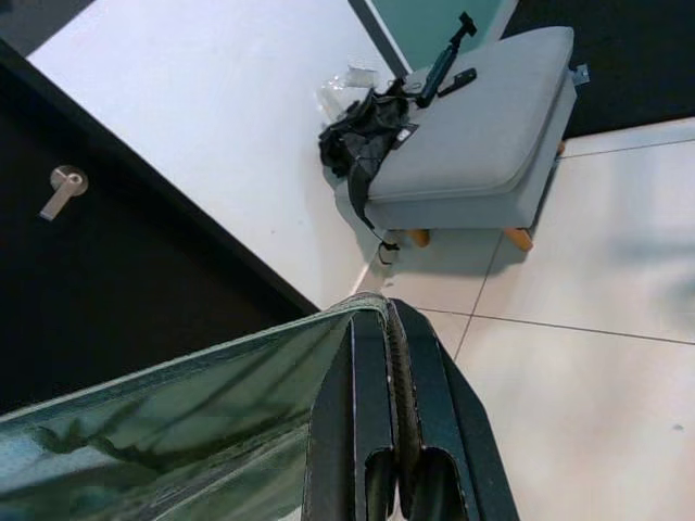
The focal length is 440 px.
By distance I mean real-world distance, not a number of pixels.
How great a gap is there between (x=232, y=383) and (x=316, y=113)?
48.18 inches

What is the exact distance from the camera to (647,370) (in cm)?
82.5

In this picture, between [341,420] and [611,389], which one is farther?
[611,389]

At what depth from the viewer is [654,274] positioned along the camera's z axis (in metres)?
0.913

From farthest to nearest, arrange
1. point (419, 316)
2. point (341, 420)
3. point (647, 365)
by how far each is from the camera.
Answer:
point (647, 365) → point (419, 316) → point (341, 420)

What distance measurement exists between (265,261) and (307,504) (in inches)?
43.23

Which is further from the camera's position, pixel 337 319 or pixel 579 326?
pixel 579 326

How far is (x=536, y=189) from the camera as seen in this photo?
98.6cm

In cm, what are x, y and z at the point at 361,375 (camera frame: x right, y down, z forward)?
(0.2, 2.2, 8.1)

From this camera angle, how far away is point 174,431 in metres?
0.129

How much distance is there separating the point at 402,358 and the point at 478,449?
0.073 ft

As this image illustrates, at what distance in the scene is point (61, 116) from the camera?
2.828ft

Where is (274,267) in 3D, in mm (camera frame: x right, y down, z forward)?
(-194, 33, 1161)

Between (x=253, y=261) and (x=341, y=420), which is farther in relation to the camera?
(x=253, y=261)

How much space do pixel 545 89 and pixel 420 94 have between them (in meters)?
0.337

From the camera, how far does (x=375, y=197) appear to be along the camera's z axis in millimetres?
1133

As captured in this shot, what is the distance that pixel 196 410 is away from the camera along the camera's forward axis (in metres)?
0.124

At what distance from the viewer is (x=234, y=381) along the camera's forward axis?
11.8 cm

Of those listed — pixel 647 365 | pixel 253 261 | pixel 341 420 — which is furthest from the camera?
pixel 253 261

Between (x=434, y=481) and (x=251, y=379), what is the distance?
6.3 centimetres

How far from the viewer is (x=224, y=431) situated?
0.130 metres

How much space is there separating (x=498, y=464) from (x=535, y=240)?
1.172 metres

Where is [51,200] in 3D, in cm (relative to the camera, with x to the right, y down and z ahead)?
(-59.0, -11.0, 87.2)
